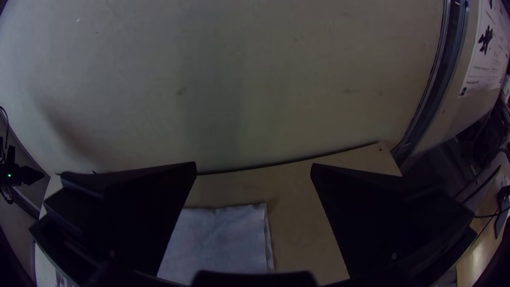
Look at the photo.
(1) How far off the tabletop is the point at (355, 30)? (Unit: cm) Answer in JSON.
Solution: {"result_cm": 24.3}
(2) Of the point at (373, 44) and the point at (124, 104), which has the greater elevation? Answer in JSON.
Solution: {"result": "point at (373, 44)"}
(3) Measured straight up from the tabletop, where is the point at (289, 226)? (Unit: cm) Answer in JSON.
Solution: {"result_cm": 0.0}
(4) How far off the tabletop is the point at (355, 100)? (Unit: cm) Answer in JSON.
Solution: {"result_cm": 12.0}
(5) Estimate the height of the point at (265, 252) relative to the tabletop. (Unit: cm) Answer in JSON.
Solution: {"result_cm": 0.0}
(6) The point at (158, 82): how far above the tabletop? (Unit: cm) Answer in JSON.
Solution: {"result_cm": 21.0}
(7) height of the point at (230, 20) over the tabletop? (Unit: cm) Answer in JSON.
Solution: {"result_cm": 26.9}
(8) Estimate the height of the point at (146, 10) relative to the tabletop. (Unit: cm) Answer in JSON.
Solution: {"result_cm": 31.3}
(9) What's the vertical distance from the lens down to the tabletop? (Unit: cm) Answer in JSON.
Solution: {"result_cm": 31.1}
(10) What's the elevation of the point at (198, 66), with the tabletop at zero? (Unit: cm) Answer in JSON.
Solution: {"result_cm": 21.8}
